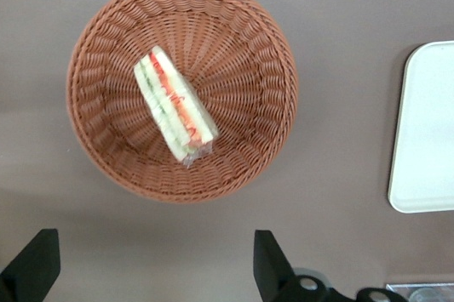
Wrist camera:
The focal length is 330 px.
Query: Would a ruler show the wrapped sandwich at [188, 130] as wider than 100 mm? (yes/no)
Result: No.
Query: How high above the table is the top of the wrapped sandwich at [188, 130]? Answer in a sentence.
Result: Measured up from the table, the highest point of the wrapped sandwich at [188, 130] is at 130 mm.
